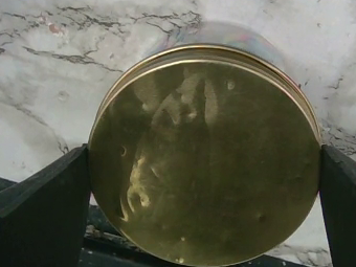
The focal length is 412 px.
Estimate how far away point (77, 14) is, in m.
0.19
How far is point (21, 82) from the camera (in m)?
0.20
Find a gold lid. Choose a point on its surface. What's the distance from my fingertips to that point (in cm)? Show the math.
Where the fingertips would meet: at (209, 158), depth: about 14.9 cm
Gold lid: at (201, 123), depth: about 13.5 cm
Ahead = object depth - fingertip depth = 13.5 - 14.9 = -1.4 cm
Right of the fingertips: about -0.2 cm
Down from the fingertips: about -1.3 cm
Total distance = sqrt(ahead^2 + right^2 + down^2) = sqrt((-1.4)^2 + (-0.2)^2 + (-1.3)^2) = 1.9 cm
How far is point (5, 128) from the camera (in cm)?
21.1
